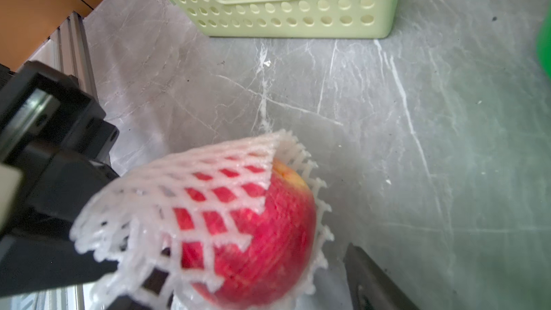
How much space is there between your fingertips and the half-bared apple at pixel x=271, y=234? 2.5 cm
